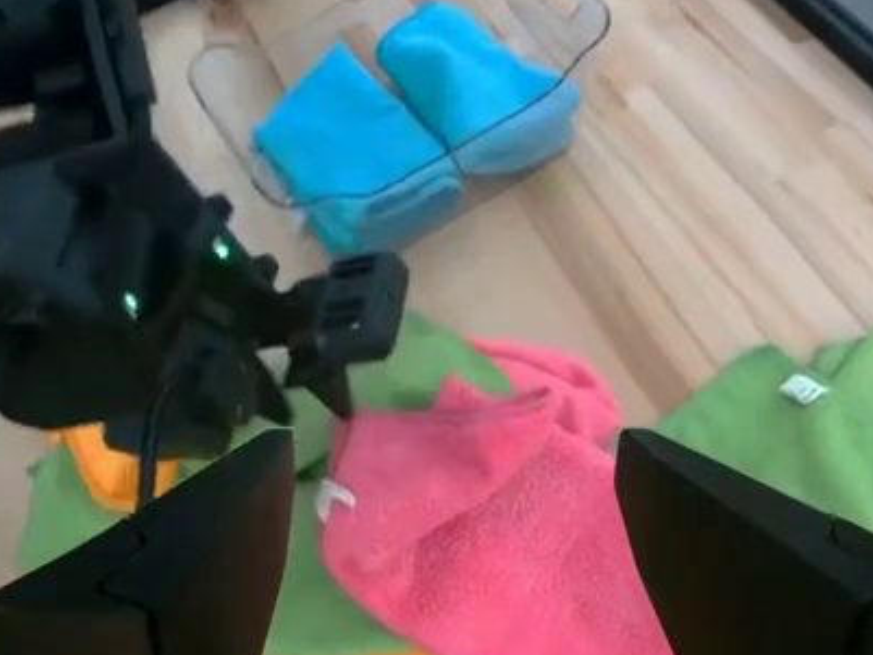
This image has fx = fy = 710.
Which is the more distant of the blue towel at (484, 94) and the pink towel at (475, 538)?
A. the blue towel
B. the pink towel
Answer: A.
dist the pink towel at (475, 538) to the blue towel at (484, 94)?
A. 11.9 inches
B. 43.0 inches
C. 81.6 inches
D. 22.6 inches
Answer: A.
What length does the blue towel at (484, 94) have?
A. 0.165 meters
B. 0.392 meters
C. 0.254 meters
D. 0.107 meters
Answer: A.
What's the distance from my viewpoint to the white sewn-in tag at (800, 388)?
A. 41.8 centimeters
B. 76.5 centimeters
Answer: A.
